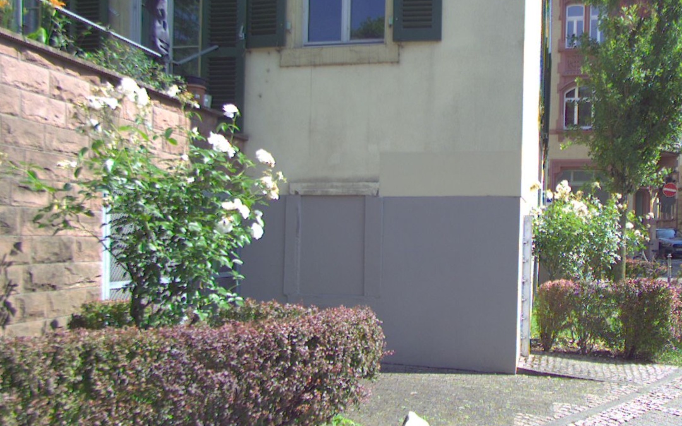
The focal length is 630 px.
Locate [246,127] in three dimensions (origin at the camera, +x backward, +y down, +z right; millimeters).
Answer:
(-7049, -891, -1001)

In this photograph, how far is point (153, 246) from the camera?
3361 mm

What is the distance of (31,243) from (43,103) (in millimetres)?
892

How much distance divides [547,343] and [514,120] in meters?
2.64

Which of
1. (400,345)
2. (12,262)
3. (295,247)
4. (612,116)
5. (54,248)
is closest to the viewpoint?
(12,262)

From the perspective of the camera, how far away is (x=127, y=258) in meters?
3.34

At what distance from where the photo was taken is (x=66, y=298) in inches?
180

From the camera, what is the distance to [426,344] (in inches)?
248

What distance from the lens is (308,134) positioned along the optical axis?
22.4ft

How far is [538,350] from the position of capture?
685cm

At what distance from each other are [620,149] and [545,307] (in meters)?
5.70

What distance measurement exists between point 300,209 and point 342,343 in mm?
1443

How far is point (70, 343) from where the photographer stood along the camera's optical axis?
15.1ft

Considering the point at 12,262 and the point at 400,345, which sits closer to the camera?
the point at 12,262

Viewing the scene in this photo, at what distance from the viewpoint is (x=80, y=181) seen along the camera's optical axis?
148 inches

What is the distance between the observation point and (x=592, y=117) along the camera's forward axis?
1155cm

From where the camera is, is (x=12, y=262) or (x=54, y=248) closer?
(x=12, y=262)

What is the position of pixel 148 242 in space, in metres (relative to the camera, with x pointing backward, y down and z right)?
(-3.35, 0.15, -0.98)

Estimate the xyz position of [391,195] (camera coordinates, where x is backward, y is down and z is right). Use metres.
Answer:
(-6.47, -0.17, 0.53)

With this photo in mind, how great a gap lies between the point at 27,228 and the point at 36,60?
3.53ft

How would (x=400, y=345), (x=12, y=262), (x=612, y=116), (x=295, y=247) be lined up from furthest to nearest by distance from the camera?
1. (x=612, y=116)
2. (x=295, y=247)
3. (x=400, y=345)
4. (x=12, y=262)

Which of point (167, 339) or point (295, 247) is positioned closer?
point (167, 339)

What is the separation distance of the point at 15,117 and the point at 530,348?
16.8 feet
